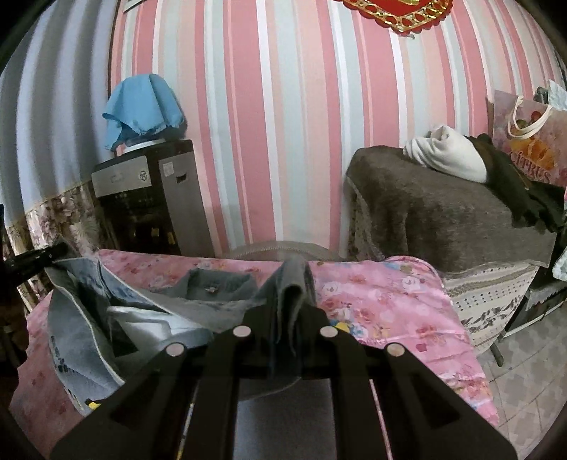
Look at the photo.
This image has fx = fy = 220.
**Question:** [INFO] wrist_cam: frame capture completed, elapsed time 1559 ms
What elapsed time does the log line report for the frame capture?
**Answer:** The log line reports an elapsed time of 1559 ms.

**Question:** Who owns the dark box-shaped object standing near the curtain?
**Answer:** The photo does not show who owns the dark box-shaped object, so I cannot tell.

**Question:** Using depth, how far is the spot at pixel (220, 157) from the spot seen at (213, 283) (cm)?
**Answer:** ~63.7 cm

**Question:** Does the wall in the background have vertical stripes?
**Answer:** Yes, the wall in the background has vertical stripes.

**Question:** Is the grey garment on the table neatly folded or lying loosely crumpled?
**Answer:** The grey garment is lying loosely crumpled.

**Question:** What is the depth value of the spot seen at (213, 283) (cm)?
**Answer:** ~38.6 cm

